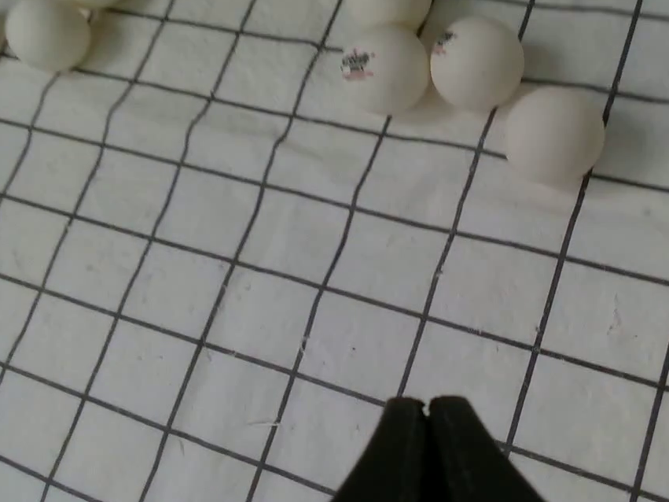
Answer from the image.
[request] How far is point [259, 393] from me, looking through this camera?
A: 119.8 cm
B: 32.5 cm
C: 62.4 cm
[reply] B
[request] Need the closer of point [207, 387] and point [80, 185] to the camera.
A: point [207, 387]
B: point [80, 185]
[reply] A
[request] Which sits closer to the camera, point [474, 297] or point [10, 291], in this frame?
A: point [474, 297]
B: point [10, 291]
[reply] A
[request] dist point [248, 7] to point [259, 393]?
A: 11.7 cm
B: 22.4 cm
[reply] B
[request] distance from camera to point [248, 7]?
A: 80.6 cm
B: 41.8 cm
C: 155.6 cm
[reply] B
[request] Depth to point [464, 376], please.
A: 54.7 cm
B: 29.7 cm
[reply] B
